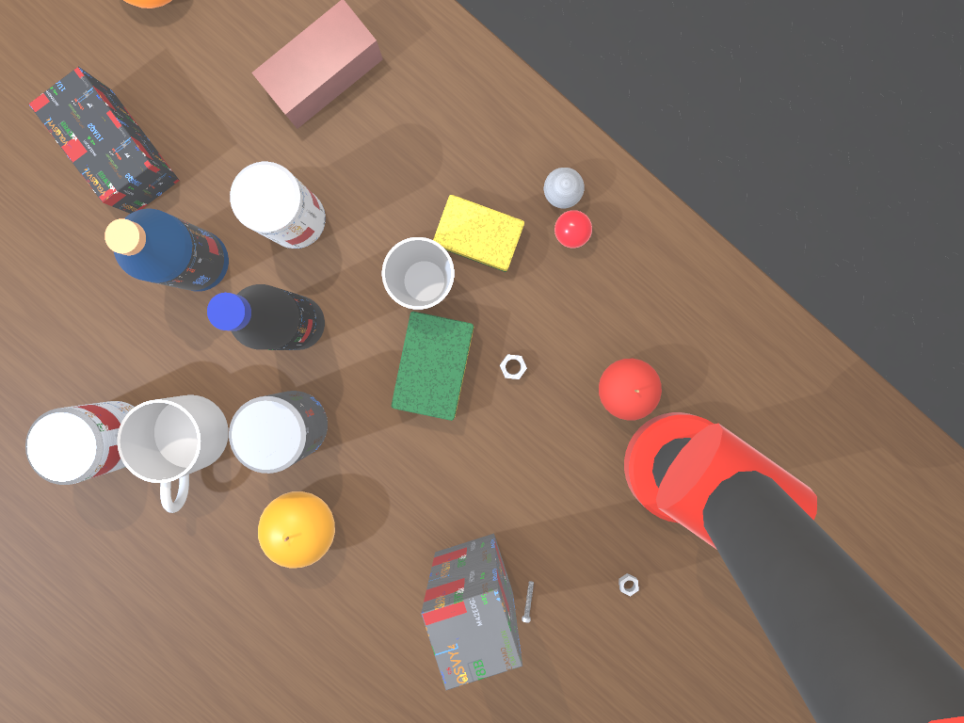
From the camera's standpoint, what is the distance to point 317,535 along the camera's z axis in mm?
764

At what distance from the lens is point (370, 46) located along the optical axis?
0.773 meters

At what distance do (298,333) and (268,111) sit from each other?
10.70 inches

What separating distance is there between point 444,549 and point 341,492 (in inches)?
5.10

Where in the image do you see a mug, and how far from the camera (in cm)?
[171,441], 82.2 cm

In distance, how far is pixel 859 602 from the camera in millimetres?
372

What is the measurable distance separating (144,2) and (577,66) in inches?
39.17

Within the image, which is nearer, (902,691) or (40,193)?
(902,691)

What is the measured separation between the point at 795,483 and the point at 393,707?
50.1cm

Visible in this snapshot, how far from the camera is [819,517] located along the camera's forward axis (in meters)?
0.828

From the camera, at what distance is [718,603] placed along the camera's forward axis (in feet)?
2.719

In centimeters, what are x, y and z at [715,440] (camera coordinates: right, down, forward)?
(19.1, 6.4, 61.5)

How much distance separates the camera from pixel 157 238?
678 millimetres

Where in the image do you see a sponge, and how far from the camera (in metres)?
(432,365), 0.789 metres

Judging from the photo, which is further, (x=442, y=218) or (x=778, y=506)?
(x=442, y=218)

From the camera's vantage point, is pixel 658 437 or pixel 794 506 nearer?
pixel 794 506

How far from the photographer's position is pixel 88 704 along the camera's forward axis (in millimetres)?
829

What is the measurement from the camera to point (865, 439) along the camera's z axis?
2.712ft

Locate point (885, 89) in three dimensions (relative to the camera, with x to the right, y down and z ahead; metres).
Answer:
(0.844, -0.568, 1.572)
